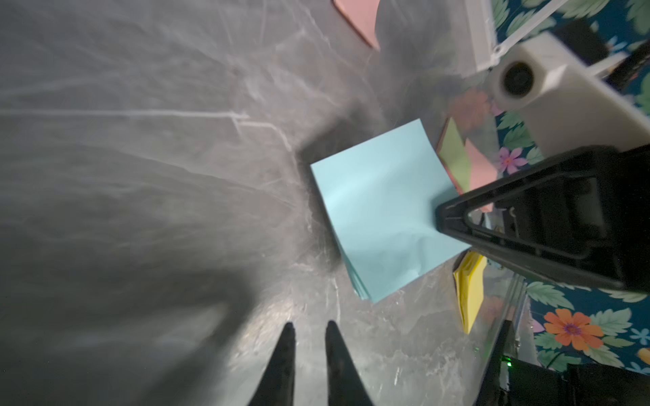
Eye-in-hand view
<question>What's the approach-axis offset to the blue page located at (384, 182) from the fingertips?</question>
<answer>Looks like 7.2 centimeters.</answer>
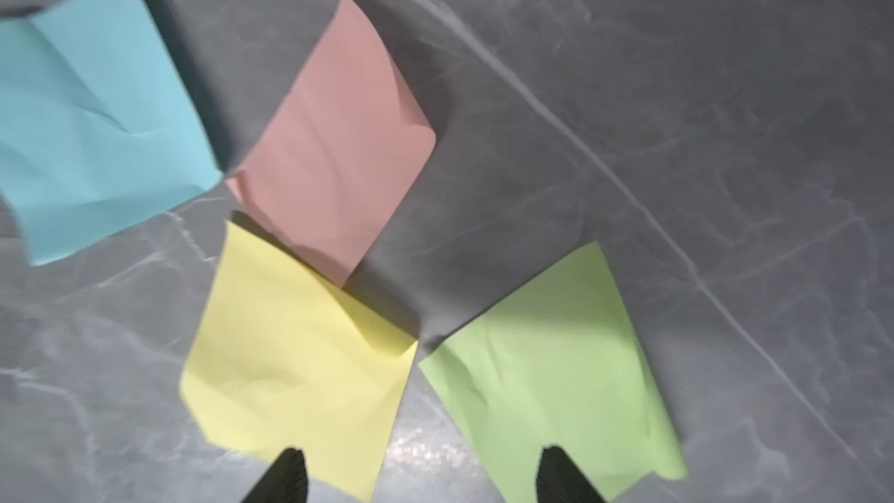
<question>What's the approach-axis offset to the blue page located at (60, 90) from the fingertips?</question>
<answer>Looks like 8.9 centimeters.</answer>
